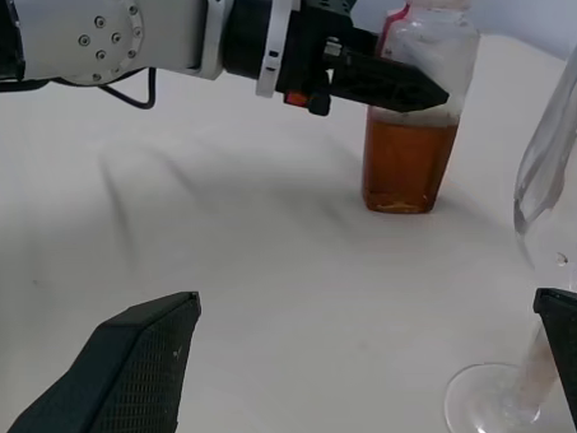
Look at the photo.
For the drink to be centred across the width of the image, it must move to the left.
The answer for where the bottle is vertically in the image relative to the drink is up.
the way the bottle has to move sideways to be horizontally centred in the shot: left.
